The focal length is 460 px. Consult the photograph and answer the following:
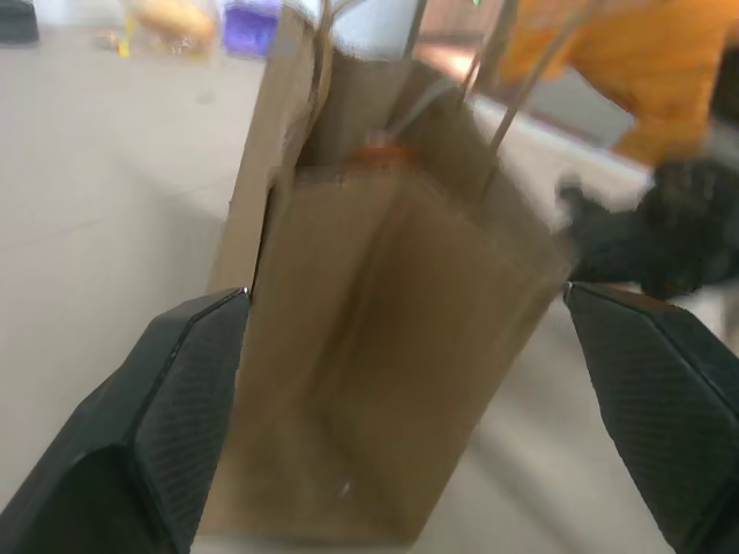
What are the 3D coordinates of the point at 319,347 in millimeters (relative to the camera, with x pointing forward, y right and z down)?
(177, -19, 28)

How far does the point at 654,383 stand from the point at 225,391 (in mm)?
73

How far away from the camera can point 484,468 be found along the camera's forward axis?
204mm

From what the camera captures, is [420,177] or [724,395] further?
[420,177]

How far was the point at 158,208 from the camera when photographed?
30.4 centimetres

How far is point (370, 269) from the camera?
0.166m

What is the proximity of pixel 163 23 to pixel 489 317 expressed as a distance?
1.943 feet

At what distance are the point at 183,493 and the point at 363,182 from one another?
10.0 cm

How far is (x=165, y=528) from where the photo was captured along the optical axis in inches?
2.43

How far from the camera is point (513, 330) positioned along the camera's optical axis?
0.409ft

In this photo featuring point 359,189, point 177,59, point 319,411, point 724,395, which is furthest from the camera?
point 177,59

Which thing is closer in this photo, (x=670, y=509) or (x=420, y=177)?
(x=670, y=509)

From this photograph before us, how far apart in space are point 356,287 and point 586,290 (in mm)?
90

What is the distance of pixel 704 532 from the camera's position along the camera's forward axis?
61 millimetres

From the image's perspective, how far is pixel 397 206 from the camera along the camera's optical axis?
15.5 cm

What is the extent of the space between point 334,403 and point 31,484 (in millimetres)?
138

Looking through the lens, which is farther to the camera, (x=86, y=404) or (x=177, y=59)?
(x=177, y=59)

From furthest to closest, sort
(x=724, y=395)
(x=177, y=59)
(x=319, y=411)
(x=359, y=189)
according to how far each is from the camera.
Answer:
(x=177, y=59) > (x=319, y=411) > (x=359, y=189) > (x=724, y=395)

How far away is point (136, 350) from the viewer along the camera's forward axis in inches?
2.67

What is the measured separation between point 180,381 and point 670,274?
0.227 meters

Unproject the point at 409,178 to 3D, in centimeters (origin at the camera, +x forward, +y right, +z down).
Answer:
(14.5, 1.3, -3.2)

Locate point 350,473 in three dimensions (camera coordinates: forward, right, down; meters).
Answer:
(0.174, -0.007, 0.076)

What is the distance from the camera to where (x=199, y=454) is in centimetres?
7.1
